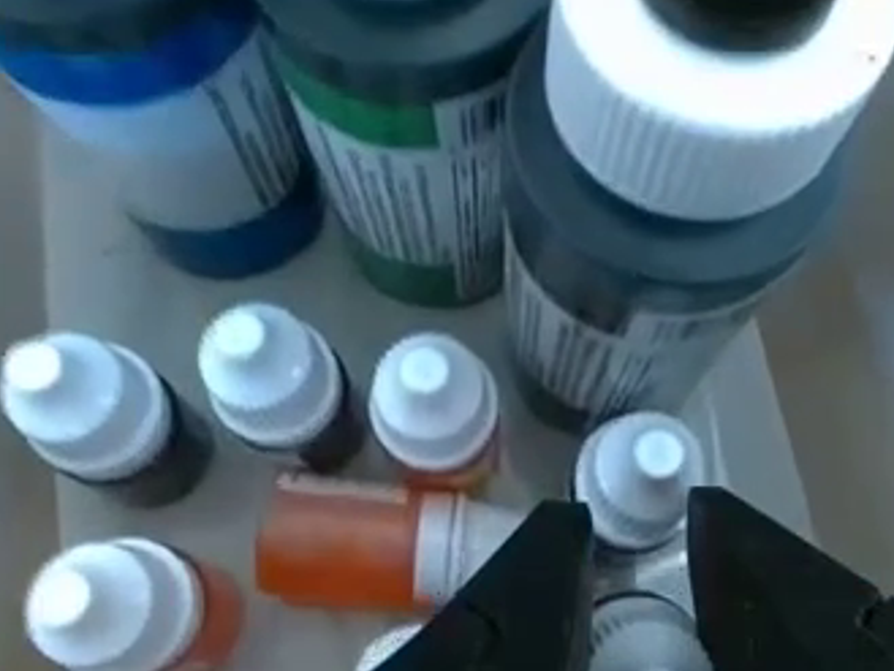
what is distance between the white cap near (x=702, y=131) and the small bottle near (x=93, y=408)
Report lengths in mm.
87mm
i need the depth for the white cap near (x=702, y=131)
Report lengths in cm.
6cm
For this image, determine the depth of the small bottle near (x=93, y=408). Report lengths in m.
0.11m
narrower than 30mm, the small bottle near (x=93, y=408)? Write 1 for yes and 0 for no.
1
